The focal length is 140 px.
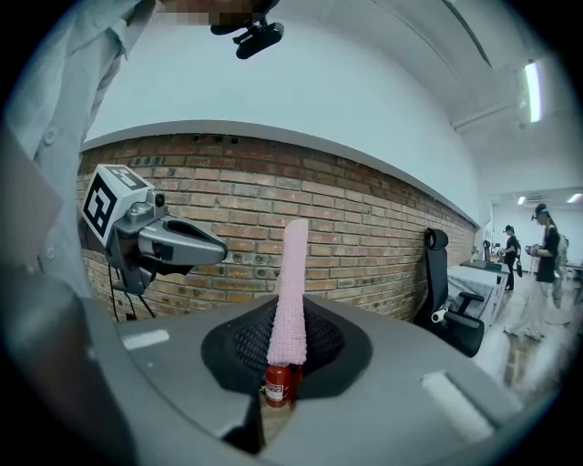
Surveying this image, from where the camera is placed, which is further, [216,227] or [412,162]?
[412,162]

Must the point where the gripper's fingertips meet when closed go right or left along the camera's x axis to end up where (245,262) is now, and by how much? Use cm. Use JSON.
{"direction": "left", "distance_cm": 19.4}

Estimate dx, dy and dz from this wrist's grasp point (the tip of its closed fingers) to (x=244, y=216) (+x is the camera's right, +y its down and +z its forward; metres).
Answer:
(-0.194, -0.108, 0.464)

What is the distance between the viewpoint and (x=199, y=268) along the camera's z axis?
1.732 ft

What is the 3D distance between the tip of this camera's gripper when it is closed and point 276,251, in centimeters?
50.5

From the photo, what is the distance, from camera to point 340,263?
2.242ft

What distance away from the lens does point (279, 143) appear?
597 mm

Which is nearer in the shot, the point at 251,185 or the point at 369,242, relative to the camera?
the point at 251,185

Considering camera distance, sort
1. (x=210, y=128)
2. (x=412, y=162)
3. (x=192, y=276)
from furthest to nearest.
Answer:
(x=412, y=162) > (x=192, y=276) > (x=210, y=128)

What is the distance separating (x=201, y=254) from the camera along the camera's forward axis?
0.153 m

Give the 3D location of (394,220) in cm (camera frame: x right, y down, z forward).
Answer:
(68.3, -5.4, 78.3)

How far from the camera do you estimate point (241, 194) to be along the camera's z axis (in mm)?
566

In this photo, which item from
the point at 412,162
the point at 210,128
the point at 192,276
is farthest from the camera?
the point at 412,162

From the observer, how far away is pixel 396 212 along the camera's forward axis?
78.7 centimetres

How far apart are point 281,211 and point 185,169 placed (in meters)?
0.484

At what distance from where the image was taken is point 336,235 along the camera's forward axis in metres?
0.675

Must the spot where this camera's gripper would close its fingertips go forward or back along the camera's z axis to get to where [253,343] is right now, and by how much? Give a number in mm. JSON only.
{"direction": "back", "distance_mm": 44}

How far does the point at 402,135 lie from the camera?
61.5cm

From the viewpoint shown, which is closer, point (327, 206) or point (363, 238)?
point (327, 206)

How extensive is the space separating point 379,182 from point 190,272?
112.8cm

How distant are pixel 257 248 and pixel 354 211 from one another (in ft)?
1.757

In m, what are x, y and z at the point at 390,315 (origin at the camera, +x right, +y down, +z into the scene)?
(0.747, 0.655, 0.805)

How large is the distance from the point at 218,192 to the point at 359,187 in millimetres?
719

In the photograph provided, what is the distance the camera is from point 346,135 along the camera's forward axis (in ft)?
1.686

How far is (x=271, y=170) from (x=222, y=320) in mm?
623

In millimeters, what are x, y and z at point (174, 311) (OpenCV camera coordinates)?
(-575, 408, 493)

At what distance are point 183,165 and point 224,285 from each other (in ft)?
1.900
